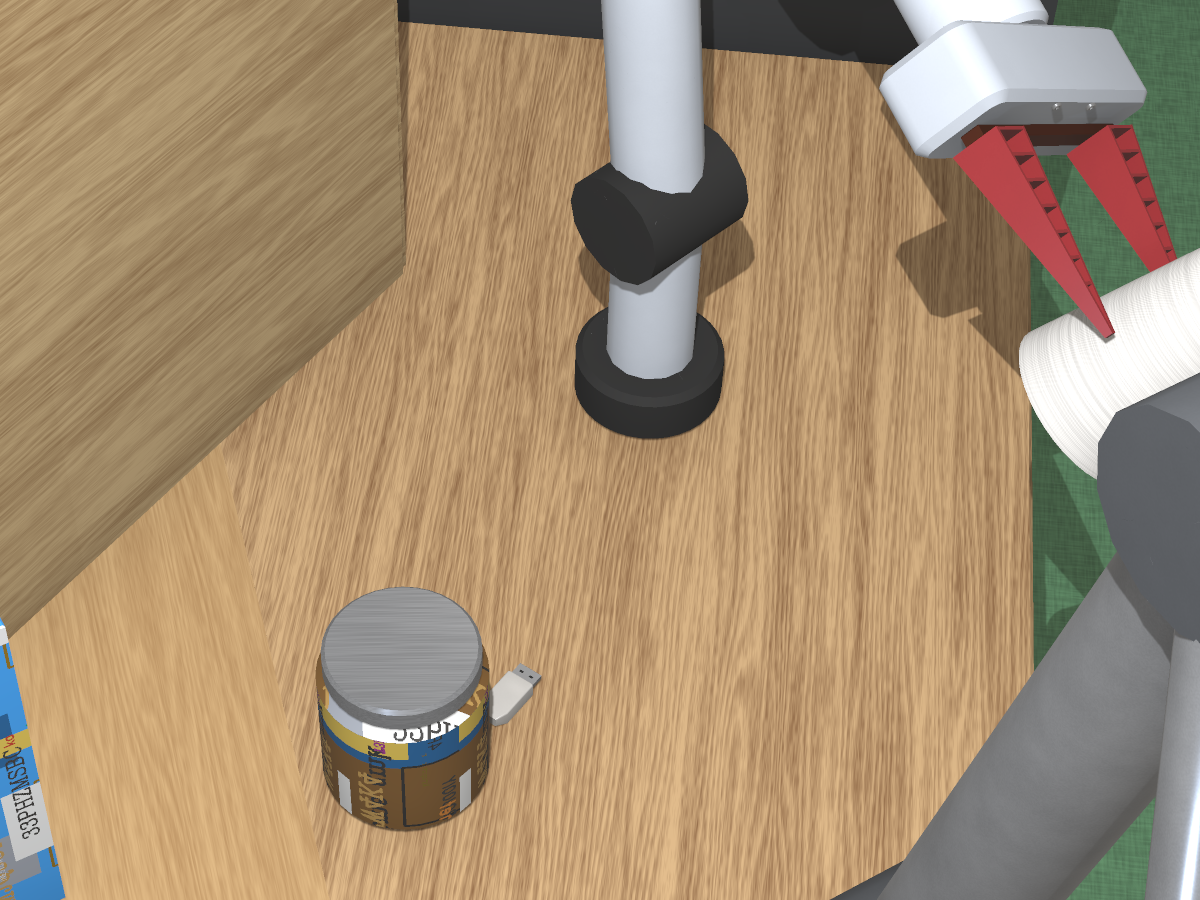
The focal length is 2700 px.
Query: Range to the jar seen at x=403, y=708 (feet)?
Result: roughly 4.3 feet
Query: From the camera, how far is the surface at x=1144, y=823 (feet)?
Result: roughly 7.5 feet
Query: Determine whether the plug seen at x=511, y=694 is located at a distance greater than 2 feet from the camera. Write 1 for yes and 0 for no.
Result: 1
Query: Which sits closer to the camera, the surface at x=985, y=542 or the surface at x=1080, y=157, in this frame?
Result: the surface at x=1080, y=157
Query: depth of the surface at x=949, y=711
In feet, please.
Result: roughly 4.7 feet
